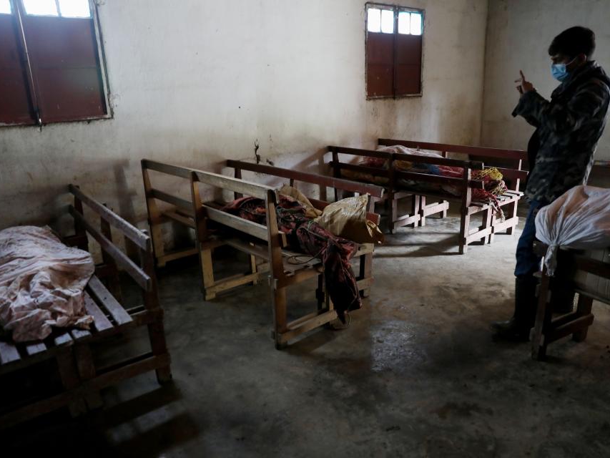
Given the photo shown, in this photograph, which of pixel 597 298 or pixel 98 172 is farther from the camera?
pixel 98 172

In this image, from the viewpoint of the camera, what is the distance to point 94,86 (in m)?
4.13

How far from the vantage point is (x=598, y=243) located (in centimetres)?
229

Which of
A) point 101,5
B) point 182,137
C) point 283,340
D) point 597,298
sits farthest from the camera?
point 182,137

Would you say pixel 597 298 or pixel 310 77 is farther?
pixel 310 77

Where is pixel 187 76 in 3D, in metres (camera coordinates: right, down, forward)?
(-1.15, -1.50, 4.60)

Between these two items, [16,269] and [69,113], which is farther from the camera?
[69,113]

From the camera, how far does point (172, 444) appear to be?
235 centimetres

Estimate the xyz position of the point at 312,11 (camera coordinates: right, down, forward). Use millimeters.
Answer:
(92, -2511, 5378)

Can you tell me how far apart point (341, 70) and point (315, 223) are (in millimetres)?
3261

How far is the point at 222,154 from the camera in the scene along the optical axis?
5009 mm

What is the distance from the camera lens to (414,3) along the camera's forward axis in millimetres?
6369

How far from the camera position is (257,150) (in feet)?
17.3

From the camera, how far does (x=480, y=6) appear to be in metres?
7.25

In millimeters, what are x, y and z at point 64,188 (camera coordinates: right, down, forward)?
(-2118, -355, 4140)

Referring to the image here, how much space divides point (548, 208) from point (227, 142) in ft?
11.1

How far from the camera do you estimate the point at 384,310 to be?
3.67m

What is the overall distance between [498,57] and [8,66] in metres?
6.73

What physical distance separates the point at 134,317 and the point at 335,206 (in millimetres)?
1484

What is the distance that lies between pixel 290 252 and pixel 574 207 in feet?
5.96

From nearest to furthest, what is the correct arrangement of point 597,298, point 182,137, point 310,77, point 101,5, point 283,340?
1. point 597,298
2. point 283,340
3. point 101,5
4. point 182,137
5. point 310,77

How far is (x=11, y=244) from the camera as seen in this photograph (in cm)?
320

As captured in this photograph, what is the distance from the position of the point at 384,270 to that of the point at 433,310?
2.97ft
